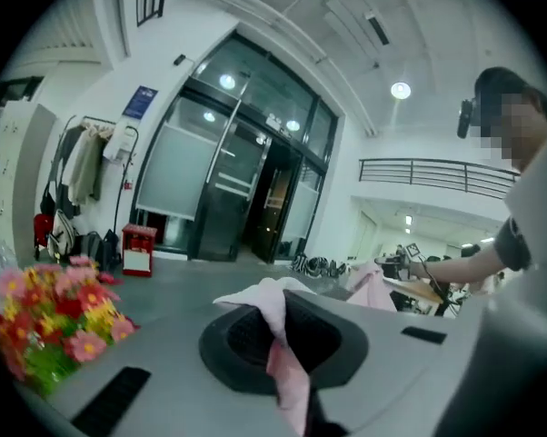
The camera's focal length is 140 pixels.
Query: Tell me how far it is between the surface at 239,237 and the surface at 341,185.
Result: Roughly 2.88m
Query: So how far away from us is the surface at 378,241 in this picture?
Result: Roughly 6.27m
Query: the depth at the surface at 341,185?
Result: Roughly 3.39m
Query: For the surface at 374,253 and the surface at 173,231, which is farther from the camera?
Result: The surface at 374,253
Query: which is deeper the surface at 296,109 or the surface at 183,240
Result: The surface at 296,109
